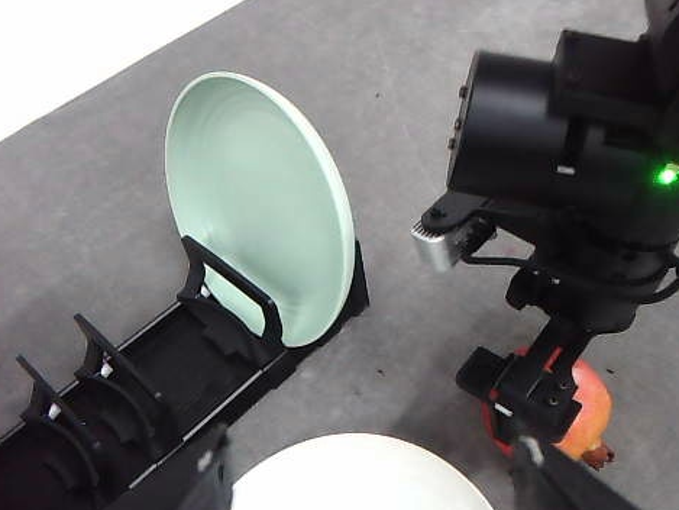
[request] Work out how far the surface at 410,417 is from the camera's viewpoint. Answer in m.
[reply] 0.471
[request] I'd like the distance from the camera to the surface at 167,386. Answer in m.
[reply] 0.503
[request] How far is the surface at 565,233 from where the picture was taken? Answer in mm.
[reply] 312
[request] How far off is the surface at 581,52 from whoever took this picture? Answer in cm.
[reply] 26.7
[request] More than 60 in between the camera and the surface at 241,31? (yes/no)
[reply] no
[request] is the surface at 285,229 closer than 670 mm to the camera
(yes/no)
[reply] yes
